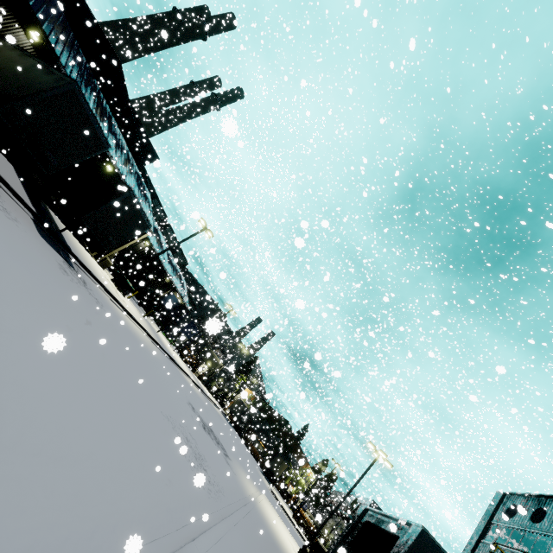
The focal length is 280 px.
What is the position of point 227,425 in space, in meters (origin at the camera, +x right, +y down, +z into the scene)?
(-8.11, 24.76, 45.94)

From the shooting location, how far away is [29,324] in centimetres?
640

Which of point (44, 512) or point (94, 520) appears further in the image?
point (94, 520)

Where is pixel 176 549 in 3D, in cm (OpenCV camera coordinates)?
(-207, 567, 575)

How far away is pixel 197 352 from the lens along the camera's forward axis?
54.2m

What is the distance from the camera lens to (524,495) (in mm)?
20125

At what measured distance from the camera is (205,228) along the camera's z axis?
27766 mm

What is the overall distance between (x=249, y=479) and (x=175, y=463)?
65.6 ft

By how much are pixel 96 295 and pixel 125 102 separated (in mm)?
19394

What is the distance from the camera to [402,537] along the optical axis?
10.1 meters

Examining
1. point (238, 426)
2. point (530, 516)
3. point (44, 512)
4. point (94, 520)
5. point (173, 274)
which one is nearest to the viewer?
point (44, 512)

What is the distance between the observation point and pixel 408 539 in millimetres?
9219

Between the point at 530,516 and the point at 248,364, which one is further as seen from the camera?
the point at 248,364

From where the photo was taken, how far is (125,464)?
6.29 m

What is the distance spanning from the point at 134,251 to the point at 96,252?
55.6 ft

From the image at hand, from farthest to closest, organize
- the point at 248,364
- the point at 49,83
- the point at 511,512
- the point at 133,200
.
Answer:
the point at 248,364 → the point at 511,512 → the point at 133,200 → the point at 49,83

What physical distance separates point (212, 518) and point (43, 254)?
461 inches

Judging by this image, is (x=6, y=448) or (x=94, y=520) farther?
(x=94, y=520)

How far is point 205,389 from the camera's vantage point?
48.6 meters

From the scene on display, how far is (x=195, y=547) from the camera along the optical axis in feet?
19.8

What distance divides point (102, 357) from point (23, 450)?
6.32m

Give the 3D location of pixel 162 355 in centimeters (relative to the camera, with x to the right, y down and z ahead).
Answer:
(-1061, 733, 2562)

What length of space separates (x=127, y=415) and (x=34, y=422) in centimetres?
434
